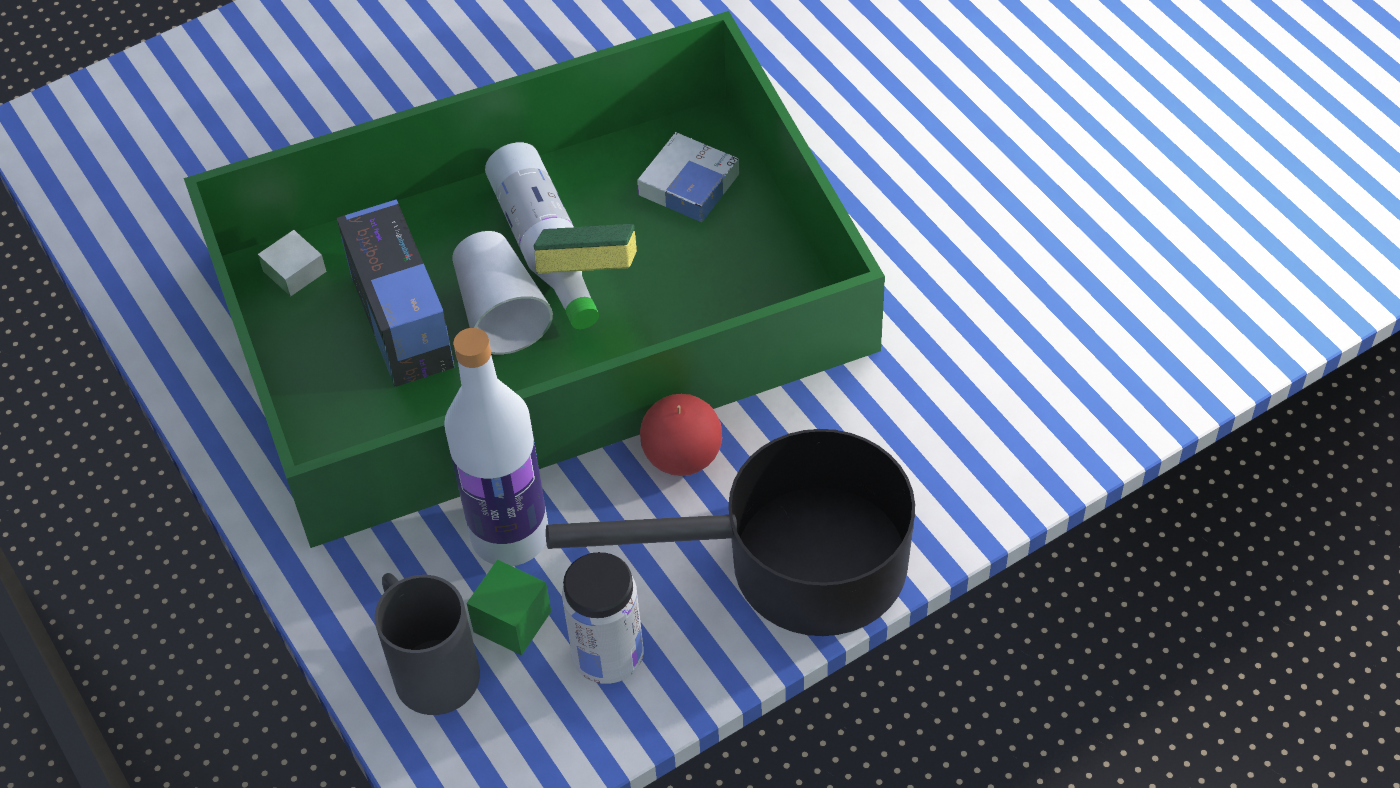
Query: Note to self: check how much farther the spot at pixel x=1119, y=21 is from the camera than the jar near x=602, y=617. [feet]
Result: Just about 2 ft.
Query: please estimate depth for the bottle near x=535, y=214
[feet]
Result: Maybe 7 ft.
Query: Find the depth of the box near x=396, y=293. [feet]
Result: I'd say 7 ft.
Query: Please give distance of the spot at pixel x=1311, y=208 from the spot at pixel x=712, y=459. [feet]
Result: Roughly 2 ft.
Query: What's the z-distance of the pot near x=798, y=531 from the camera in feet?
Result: Depth: 7 ft.
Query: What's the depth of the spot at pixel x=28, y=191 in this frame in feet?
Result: I'd estimate 8 ft.
